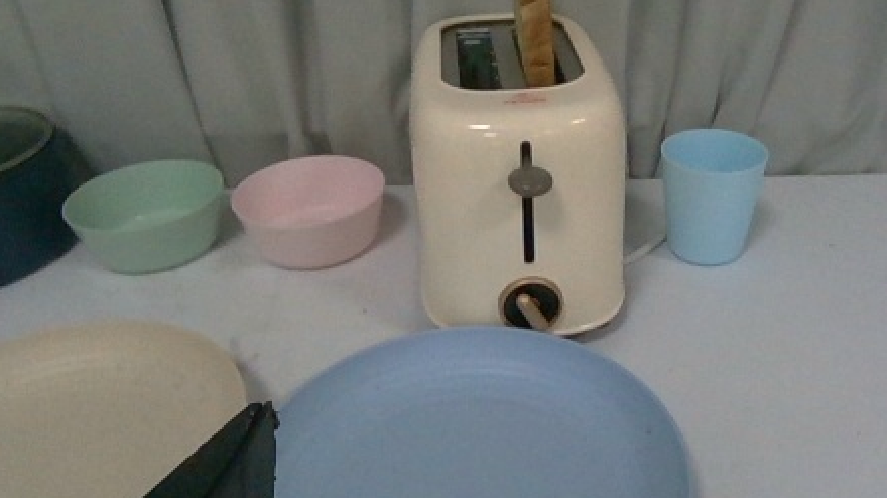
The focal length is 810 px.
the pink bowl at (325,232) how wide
around 11.0 cm

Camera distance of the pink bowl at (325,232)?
around 58.8 cm

